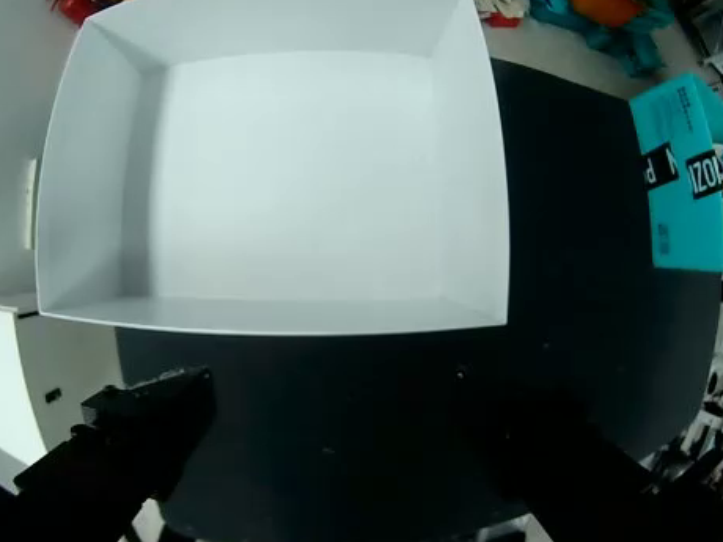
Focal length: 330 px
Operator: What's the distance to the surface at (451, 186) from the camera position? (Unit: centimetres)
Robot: I'd estimate 31.5 cm.
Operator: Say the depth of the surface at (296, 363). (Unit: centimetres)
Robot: Its depth is about 34.4 cm.
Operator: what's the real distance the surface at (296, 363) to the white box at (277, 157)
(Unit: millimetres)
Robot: About 222 mm apart.
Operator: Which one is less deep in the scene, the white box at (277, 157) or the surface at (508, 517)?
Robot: The white box at (277, 157) is the nearer one.
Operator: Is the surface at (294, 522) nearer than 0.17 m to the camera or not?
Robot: No.
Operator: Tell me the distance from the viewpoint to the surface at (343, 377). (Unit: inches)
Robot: 13.8 in, roughly.
